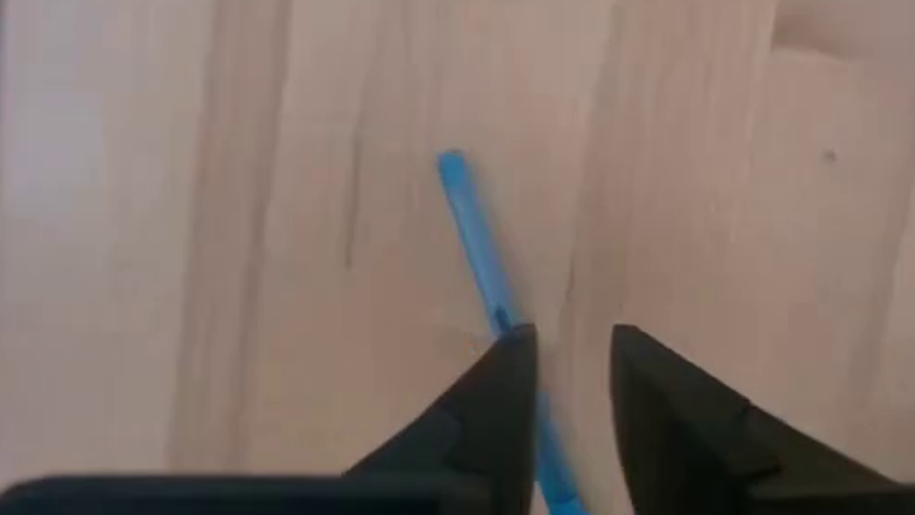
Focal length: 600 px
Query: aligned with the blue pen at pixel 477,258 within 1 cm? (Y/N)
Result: N
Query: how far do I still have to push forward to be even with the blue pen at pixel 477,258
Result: approx. 6.8 cm
